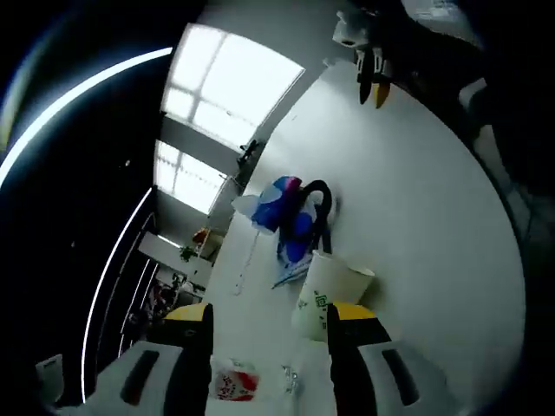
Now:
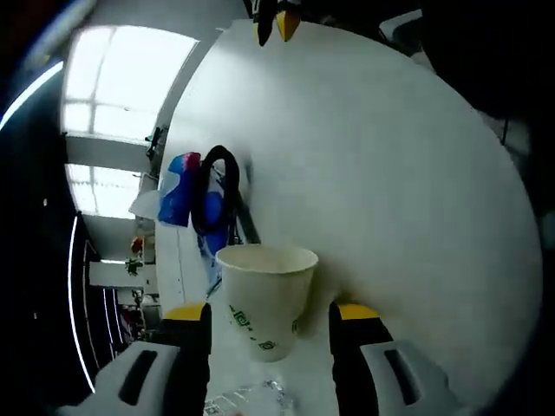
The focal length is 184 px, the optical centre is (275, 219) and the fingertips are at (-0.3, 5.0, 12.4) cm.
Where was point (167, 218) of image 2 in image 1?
[260, 221]
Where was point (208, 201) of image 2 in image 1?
[299, 219]
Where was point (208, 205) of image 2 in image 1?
[298, 222]
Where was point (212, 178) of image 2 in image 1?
[307, 203]
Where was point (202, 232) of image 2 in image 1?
[284, 242]
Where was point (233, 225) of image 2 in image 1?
[316, 241]
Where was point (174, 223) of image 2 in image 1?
[266, 226]
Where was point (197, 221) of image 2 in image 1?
[284, 231]
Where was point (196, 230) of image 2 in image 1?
[280, 238]
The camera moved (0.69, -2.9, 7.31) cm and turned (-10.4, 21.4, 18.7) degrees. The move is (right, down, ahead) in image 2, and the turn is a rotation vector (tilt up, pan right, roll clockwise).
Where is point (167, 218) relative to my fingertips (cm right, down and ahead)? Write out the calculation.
In image 1: (260, 221)
Lens distortion: too large to triangulate
Depth ~ 27.6 cm
Right of the camera ~ -18.5 cm
Down from the camera ~ -0.2 cm
Offset = (right, down, depth) - fingertips = (-18.5, -0.2, 27.6) - (-0.3, 5.0, 12.4) = (-18.2, -5.2, 15.2) cm
Is that point where the fingertips would close? no
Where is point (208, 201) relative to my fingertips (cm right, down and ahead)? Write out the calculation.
In image 1: (299, 219)
Lens distortion: too large to triangulate
Depth ~ 27.7 cm
Right of the camera ~ -10.7 cm
Down from the camera ~ -2.9 cm
Offset = (right, down, depth) - fingertips = (-10.7, -2.9, 27.7) - (-0.3, 5.0, 12.4) = (-10.4, -7.9, 15.3) cm
Is that point where the fingertips would close? no
